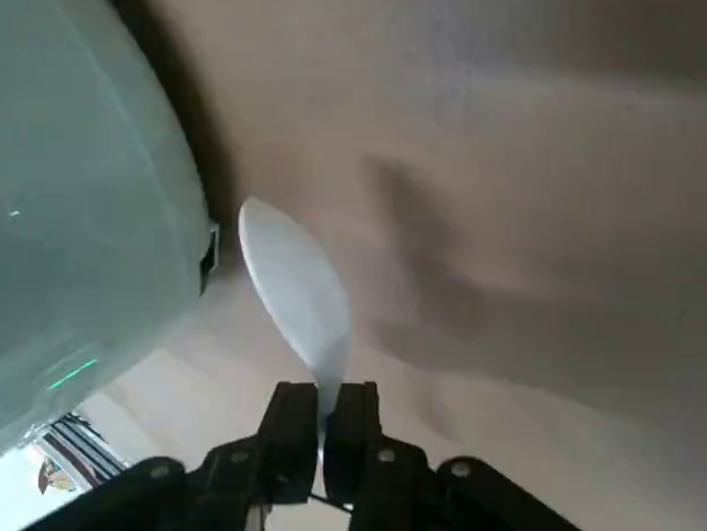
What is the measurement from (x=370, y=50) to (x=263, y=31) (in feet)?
0.139

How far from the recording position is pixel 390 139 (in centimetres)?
14.4

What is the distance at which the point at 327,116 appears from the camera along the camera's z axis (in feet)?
0.505

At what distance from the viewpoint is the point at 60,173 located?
0.473 ft

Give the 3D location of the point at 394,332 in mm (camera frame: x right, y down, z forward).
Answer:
(19, 30, 198)

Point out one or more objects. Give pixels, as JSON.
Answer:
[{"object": "white spoon", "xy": [296, 283]}]

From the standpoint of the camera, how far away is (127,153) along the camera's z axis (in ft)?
0.529

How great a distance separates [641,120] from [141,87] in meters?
0.164

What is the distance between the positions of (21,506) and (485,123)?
2471 mm

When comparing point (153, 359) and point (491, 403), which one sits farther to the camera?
point (153, 359)

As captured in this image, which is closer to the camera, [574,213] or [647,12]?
[647,12]

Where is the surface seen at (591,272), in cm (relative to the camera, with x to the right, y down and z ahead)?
(7.2, 0.2, 13.1)

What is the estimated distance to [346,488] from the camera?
116 mm

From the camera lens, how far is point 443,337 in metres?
0.182

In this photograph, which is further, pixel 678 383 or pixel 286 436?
pixel 678 383

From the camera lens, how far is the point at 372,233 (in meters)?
0.172

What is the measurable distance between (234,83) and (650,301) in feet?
0.530

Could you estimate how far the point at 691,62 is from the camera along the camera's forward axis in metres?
0.093
